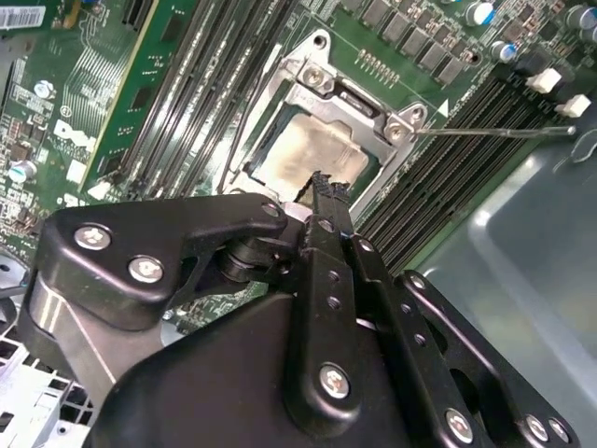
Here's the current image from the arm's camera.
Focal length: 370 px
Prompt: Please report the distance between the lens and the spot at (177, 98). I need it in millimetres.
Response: Somewhere near 165 millimetres.

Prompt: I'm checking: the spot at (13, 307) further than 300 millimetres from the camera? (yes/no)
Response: No.

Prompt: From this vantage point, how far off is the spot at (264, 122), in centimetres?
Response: About 17.2 centimetres from the camera.

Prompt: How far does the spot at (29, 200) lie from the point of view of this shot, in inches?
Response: Maybe 7.6 inches.

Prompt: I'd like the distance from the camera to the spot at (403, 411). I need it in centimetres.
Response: It's roughly 7.1 centimetres from the lens.

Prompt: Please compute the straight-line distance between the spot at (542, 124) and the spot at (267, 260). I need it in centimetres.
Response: roughly 15.2 centimetres

